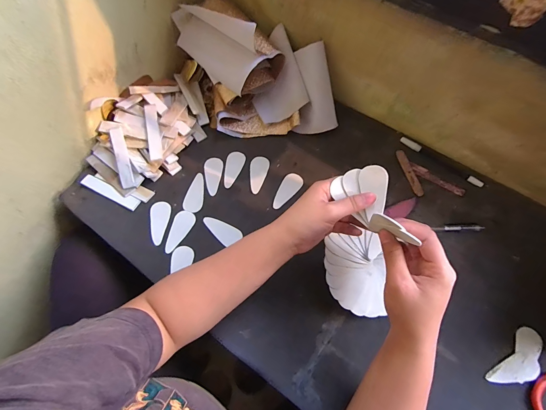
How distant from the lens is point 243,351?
0.38 m

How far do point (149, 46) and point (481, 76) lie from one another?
1.667 feet

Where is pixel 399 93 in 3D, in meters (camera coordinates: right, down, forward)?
(0.204, -0.179, 0.459)

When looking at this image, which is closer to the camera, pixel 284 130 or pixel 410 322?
pixel 410 322

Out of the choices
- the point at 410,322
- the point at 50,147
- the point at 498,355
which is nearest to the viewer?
the point at 410,322

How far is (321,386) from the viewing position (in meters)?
0.37

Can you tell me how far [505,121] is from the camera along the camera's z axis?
1.283ft

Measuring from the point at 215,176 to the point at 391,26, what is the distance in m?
0.34

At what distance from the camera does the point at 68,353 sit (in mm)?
233

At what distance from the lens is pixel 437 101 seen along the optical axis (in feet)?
1.41

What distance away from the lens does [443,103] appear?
0.43m

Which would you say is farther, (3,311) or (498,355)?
(3,311)

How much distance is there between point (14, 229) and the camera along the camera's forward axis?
454 mm

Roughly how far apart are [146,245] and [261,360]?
23.8 centimetres

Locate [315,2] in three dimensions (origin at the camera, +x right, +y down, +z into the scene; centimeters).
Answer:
(6.4, -30.4, 42.8)

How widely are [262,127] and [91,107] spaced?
0.909 ft

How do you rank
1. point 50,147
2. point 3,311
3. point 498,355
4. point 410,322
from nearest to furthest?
point 410,322, point 498,355, point 50,147, point 3,311

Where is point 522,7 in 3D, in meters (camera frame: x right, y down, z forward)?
(0.245, -0.194, 0.280)

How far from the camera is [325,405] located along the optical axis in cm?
35.7

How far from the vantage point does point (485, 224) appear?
1.464 feet

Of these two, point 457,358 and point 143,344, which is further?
point 457,358

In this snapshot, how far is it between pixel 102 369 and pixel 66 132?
37.8 cm

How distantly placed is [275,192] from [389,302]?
252mm
